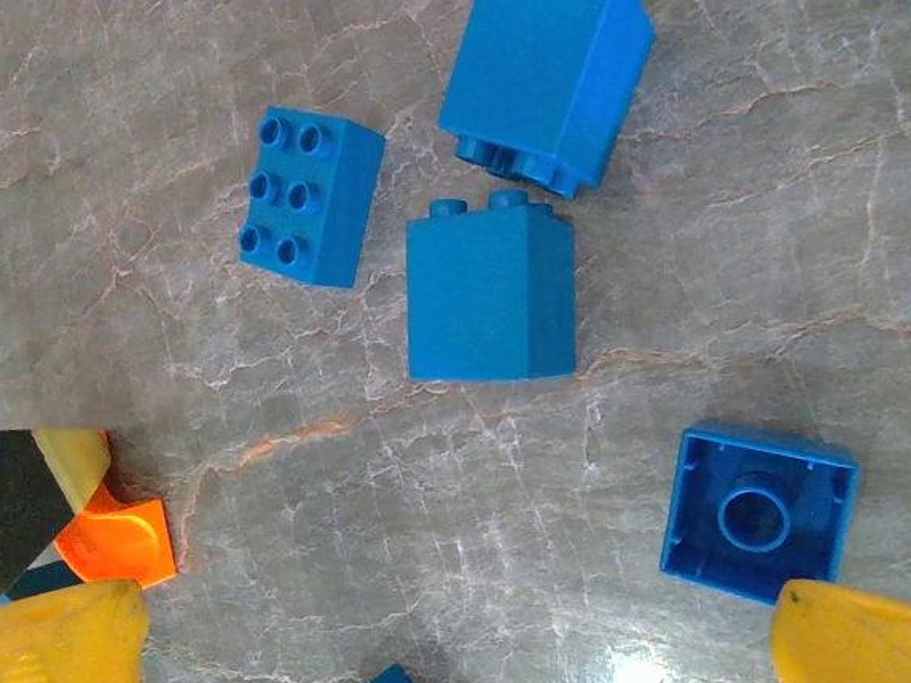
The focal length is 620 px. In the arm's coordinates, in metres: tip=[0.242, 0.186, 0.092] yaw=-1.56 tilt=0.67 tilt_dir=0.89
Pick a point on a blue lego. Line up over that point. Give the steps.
Blue lego: pixel (545, 75)
Where the gripper would land: (618, 503)
Offset right in the picture ≈ -0.006 m
Offset up in the picture ≈ 0.097 m
Picture right, in the arm's axes = (cos(yaw), sin(yaw)) = (cos(-1.56), sin(-1.56)) = (0.011, -1.000)
Picture up, in the arm's axes = (-sin(yaw), cos(yaw)) = (1.000, 0.011)
Move = offset right × picture right + offset up × picture up = -0.006 × (0.011, -1.000) + 0.097 × (1.000, 0.011) = (0.097, 0.007) m
Goal = tip + move = (0.242, 0.186) + (0.097, 0.007) = (0.339, 0.193) m
Length of the move = √(0.097² + 0.007²) = 0.097 m
Lined up already (within 0.02 m)? 0.097 ≥ 0.02, so no
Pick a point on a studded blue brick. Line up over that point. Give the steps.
Studded blue brick: pixel (319, 160)
Where the gripper would land: (618, 503)
Offset right in the picture ≈ -0.080 m
Offset up in the picture ≈ 0.094 m
Picture right, in the arm's axes = (cos(yaw), sin(yaw)) = (cos(-1.56), sin(-1.56)) = (0.011, -1.000)
Picture up, in the arm's axes = (-sin(yaw), cos(yaw)) = (1.000, 0.011)
Move = offset right × picture right + offset up × picture up = -0.080 × (0.011, -1.000) + 0.094 × (1.000, 0.011) = (0.093, 0.081) m
Goal = tip + move = (0.242, 0.186) + (0.093, 0.081) = (0.335, 0.267) m
Length of the move = √(0.093² + 0.081²) = 0.123 m
Lined up already (within 0.02 m)? 0.123 ≥ 0.02, so no
